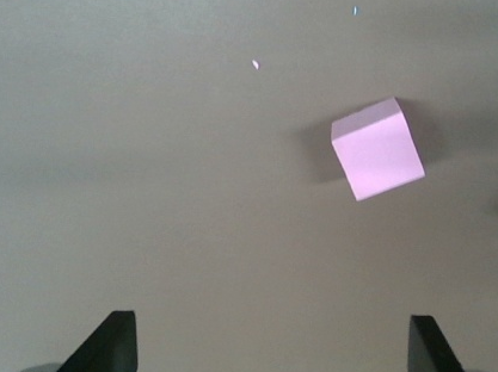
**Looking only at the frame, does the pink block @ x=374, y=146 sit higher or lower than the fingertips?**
higher

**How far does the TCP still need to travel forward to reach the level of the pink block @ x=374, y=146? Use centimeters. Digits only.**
23

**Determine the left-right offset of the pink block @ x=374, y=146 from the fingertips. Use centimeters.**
right: 7

